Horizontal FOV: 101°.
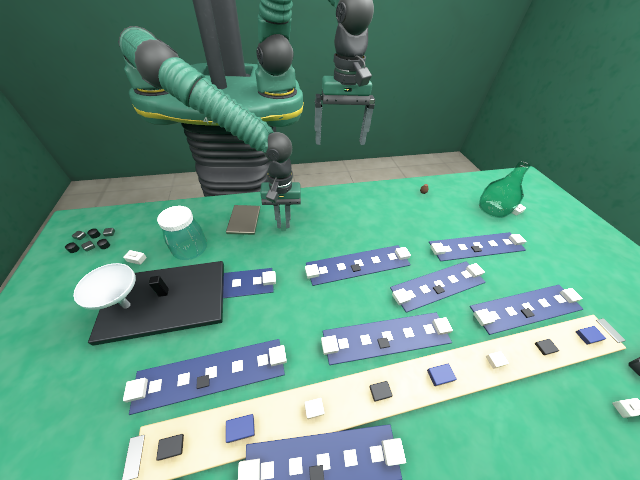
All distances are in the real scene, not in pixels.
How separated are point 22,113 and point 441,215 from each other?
2.633m

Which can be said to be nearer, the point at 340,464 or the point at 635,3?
the point at 340,464

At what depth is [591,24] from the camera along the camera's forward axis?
1582 mm

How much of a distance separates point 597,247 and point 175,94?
4.301 feet

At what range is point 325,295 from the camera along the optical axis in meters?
0.700

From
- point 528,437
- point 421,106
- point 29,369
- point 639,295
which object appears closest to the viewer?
point 528,437

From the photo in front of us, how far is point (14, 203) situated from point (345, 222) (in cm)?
210.9

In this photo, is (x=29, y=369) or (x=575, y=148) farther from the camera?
(x=575, y=148)

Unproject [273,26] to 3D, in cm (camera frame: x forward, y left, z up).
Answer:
(74.9, 13.2, 60.7)

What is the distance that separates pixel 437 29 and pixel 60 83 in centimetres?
255.3

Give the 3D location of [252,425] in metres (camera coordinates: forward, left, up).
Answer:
(0.484, 0.124, -0.341)

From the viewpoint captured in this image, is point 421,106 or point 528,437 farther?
point 421,106

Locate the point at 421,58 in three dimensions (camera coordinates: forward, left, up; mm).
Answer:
(2014, -777, 1389)

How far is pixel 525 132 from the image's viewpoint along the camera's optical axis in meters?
2.056

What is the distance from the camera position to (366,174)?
7.856 feet

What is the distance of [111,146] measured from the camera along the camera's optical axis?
200.1 cm

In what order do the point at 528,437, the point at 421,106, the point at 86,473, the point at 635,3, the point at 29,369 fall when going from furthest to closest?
1. the point at 421,106
2. the point at 635,3
3. the point at 29,369
4. the point at 528,437
5. the point at 86,473

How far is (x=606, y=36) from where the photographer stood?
59.96 inches

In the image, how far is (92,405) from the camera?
51.3cm

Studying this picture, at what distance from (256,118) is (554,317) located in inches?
35.50

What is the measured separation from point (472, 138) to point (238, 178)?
8.187 feet

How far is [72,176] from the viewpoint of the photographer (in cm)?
210.2

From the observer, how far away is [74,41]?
1.540 meters
